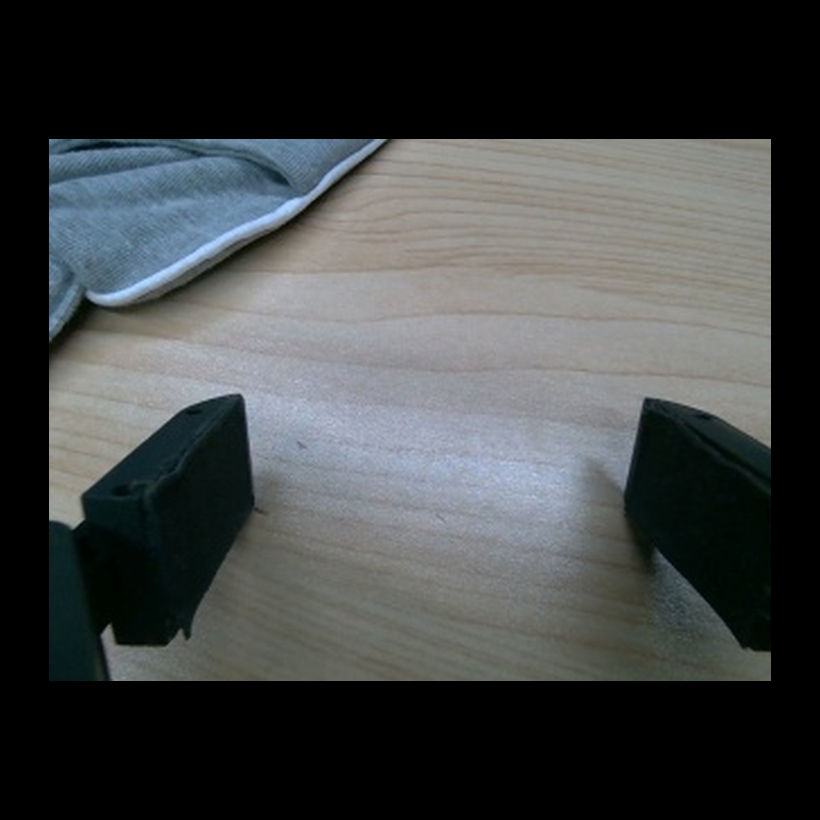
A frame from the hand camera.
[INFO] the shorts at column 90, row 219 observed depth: 4.5 inches.
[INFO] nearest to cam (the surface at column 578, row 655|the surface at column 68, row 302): The surface at column 578, row 655.
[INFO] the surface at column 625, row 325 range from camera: 4.8 inches.
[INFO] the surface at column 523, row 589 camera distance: 3.7 inches.
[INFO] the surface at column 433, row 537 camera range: 3.9 inches.
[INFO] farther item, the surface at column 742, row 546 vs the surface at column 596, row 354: The surface at column 596, row 354.
